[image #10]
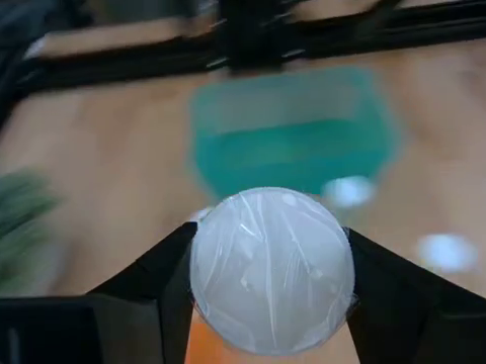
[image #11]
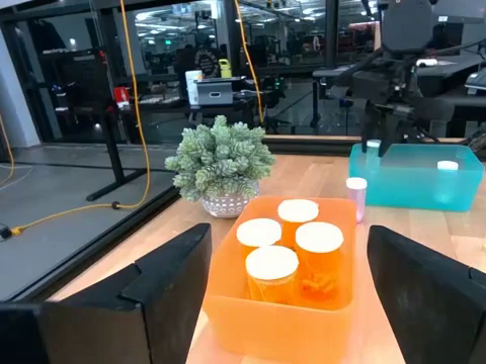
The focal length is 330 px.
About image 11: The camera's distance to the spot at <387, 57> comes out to 437 millimeters.
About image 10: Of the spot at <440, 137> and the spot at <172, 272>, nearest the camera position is the spot at <172, 272>.
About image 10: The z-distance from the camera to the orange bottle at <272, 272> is 90 millimeters.
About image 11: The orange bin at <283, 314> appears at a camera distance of 236 millimeters.
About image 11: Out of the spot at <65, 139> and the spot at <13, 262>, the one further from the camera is the spot at <65, 139>.
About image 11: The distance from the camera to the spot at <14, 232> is 2447 millimeters.
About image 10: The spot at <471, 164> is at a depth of 347 millimeters.
